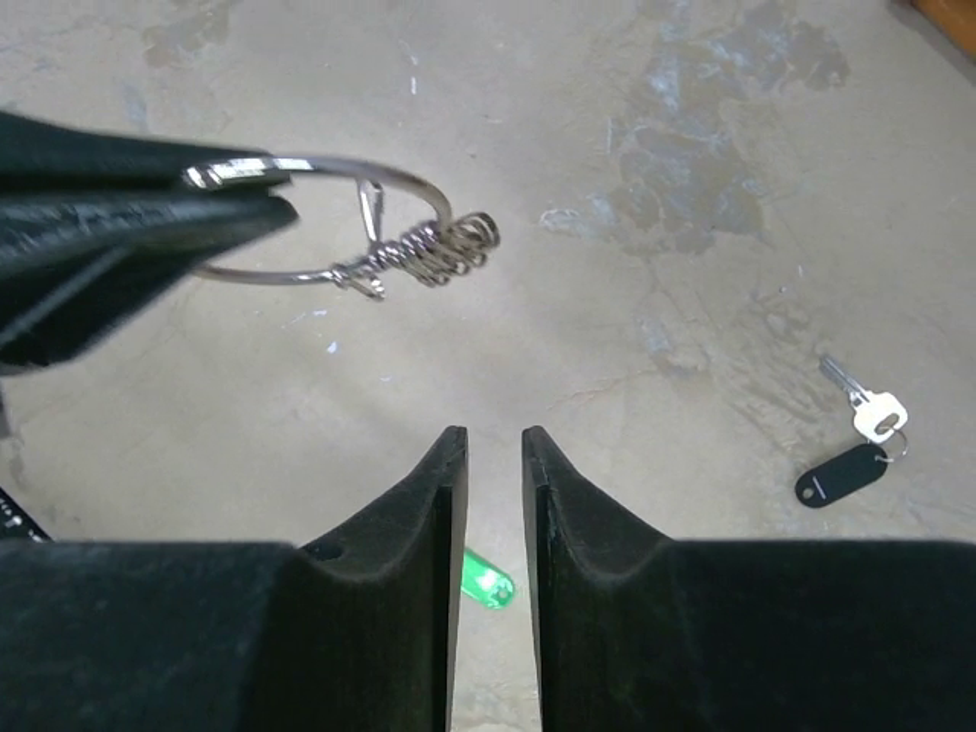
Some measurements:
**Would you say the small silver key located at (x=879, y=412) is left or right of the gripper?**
right

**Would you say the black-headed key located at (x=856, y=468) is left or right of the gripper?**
right

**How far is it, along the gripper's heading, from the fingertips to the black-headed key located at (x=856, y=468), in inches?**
2.9 inches

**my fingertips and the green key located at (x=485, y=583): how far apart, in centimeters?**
22.4 centimeters

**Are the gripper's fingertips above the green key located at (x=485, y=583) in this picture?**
yes

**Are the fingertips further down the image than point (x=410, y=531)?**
no

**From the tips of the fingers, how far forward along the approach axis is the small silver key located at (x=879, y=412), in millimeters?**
96 millimeters

